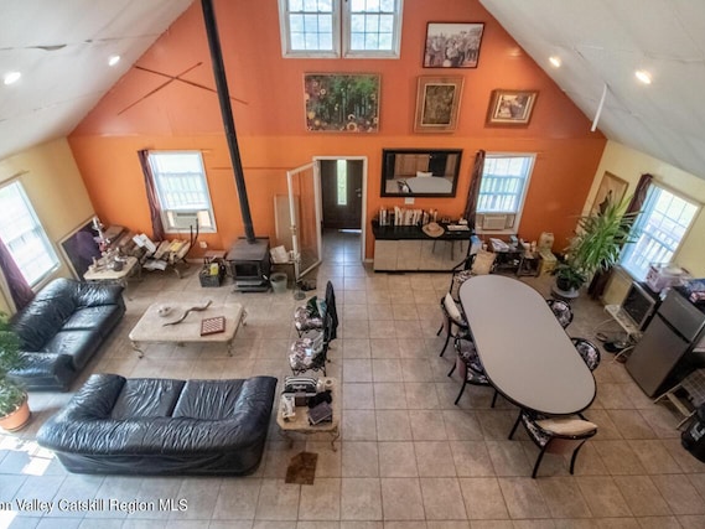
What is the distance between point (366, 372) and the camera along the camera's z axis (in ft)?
16.1

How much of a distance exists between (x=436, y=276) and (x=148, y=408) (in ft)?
16.0

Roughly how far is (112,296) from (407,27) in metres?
5.74

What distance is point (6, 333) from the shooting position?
398 cm

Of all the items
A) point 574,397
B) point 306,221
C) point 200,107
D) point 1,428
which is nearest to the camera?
point 574,397

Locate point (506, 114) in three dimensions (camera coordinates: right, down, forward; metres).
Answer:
(2.45, -2.39, 5.94)

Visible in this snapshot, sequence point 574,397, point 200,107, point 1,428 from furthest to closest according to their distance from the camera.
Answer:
point 200,107, point 1,428, point 574,397

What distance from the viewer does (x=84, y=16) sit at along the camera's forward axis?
3523 millimetres

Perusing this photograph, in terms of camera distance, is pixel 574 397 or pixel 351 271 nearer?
pixel 574 397

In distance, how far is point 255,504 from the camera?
11.6 ft

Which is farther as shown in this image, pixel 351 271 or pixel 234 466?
pixel 351 271

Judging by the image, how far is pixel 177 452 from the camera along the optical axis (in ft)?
11.1

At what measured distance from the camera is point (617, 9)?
9.38ft

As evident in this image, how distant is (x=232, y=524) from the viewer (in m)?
3.39

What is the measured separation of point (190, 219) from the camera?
6885 mm

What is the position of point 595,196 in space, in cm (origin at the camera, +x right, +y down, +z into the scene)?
(424, -119, 651)

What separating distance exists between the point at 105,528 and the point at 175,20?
6.04m

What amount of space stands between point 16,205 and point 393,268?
5.80m

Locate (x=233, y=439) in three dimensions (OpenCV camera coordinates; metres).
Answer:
(-1.08, 1.58, 3.40)

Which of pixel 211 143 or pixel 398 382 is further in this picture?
pixel 211 143

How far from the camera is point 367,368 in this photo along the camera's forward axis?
16.3 feet

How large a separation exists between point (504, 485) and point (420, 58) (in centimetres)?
556

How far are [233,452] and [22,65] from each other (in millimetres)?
4134
